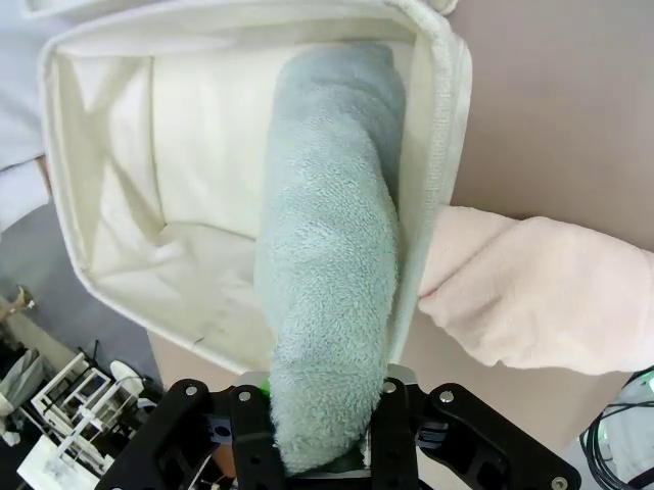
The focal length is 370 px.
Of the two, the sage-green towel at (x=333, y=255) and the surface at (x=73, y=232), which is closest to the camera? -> sage-green towel at (x=333, y=255)
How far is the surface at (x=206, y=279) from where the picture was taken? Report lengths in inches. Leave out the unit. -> 11.7
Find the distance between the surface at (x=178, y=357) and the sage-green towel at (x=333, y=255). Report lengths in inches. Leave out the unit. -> 17.9
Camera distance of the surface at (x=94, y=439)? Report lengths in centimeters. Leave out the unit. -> 204.2
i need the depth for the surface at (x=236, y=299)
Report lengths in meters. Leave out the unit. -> 0.283
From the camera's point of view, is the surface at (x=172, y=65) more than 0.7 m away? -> no
